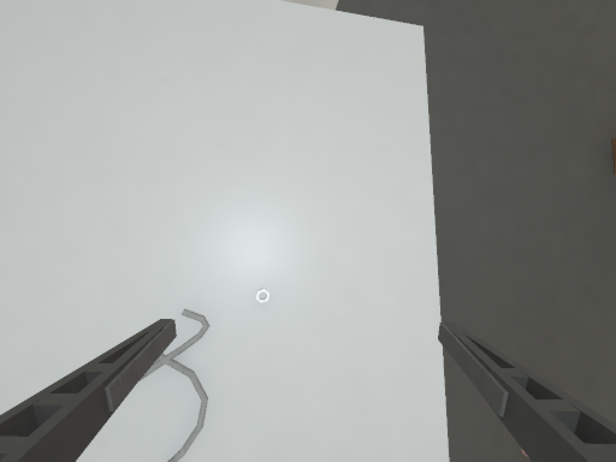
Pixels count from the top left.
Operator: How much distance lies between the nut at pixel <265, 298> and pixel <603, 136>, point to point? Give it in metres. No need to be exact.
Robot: 2.13m
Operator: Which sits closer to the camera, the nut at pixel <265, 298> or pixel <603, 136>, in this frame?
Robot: the nut at pixel <265, 298>
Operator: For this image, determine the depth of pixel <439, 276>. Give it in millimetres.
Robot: 1081mm
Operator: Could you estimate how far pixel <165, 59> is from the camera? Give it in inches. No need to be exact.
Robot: 7in
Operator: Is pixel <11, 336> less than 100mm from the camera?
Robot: no
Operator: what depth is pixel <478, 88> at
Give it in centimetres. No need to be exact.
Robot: 117cm
